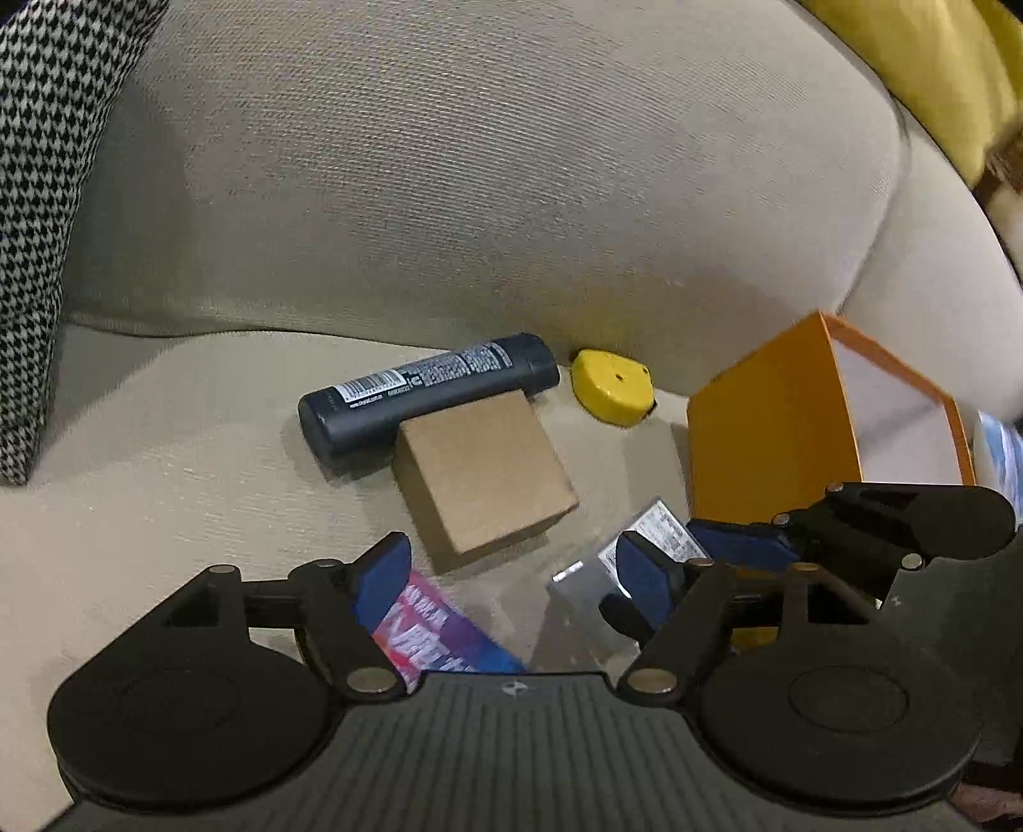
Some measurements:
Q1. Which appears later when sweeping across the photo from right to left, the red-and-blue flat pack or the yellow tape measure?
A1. The red-and-blue flat pack

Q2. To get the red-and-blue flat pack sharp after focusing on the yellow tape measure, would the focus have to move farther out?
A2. No

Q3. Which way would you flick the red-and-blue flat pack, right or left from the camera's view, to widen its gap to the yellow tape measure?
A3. Left

